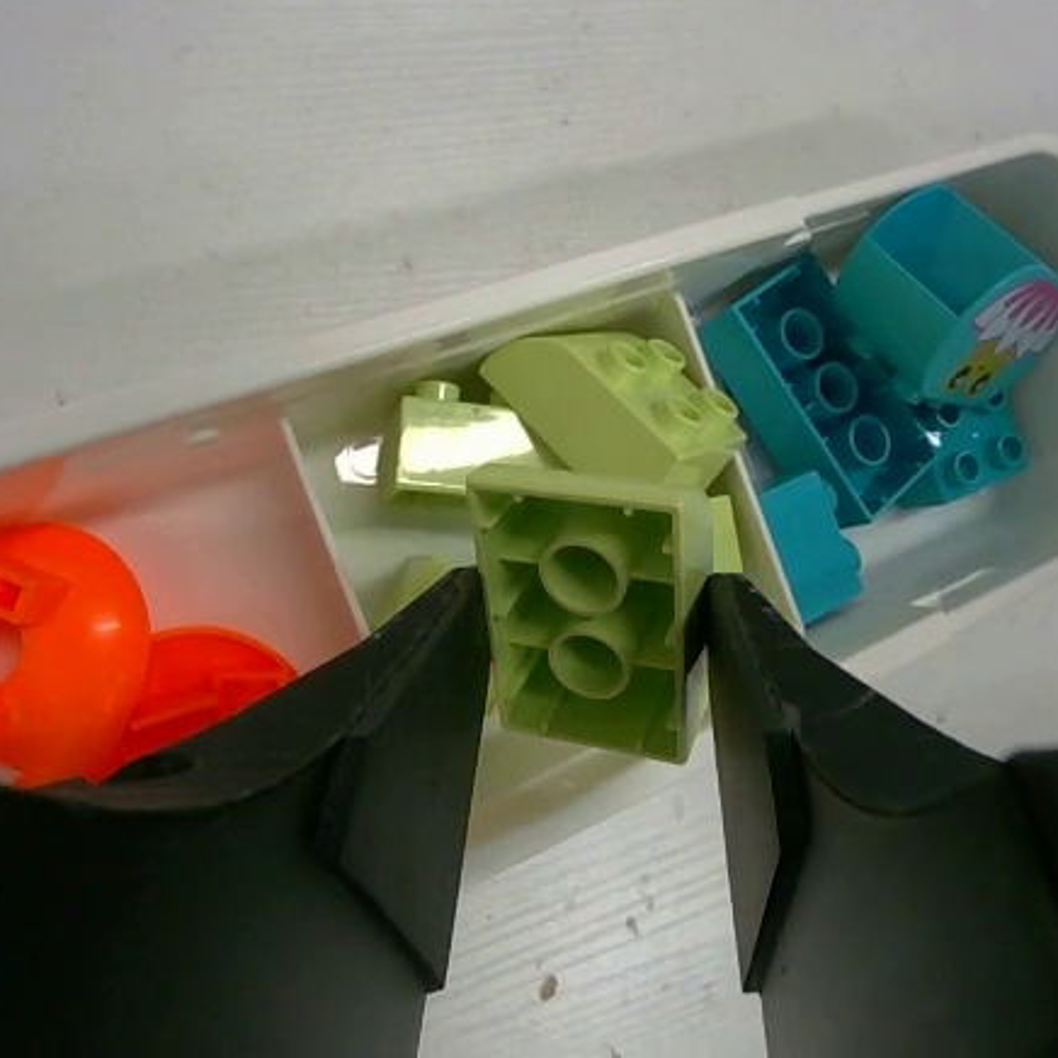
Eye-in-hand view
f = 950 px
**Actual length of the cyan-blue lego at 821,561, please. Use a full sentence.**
The estimate for the length of the cyan-blue lego at 821,561 is 31 millimetres.

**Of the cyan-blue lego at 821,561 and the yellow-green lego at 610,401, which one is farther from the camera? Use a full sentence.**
Out of the yellow-green lego at 610,401 and the cyan-blue lego at 821,561, the one further from the camera is the cyan-blue lego.

